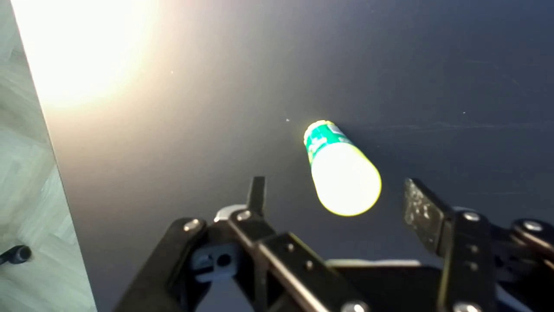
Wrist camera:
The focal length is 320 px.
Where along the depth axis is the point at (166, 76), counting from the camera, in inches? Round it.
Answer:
10 in
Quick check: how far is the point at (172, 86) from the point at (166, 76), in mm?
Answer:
8 mm
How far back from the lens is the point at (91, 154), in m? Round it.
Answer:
0.28 m
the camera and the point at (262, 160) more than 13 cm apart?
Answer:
Yes
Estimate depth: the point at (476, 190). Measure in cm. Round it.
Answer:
27 cm
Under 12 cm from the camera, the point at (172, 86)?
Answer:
No
